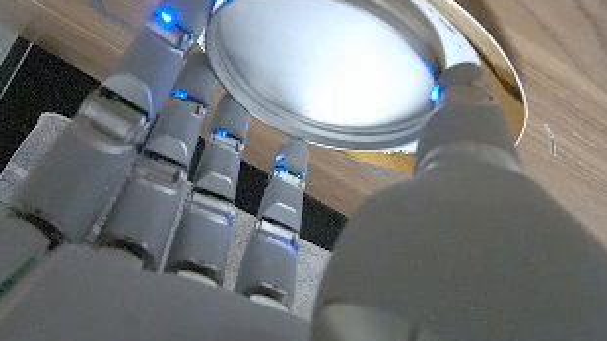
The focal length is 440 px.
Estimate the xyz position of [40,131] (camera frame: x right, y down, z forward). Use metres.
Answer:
(-0.332, -0.046, 0.526)

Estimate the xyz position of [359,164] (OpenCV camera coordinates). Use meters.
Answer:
(0.062, -0.006, 0.505)

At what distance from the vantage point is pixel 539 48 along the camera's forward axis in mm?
245

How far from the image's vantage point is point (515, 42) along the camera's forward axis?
248 mm

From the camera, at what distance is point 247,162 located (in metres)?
0.70

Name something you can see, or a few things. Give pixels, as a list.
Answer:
- round silvery jar lid [322,48]
- white paper plate [497,105]

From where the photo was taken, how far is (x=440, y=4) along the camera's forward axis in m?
0.23

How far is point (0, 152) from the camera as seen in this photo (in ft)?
1.94

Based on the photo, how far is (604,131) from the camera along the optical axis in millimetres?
283

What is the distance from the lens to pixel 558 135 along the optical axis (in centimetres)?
30.5

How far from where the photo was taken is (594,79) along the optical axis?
9.78 inches
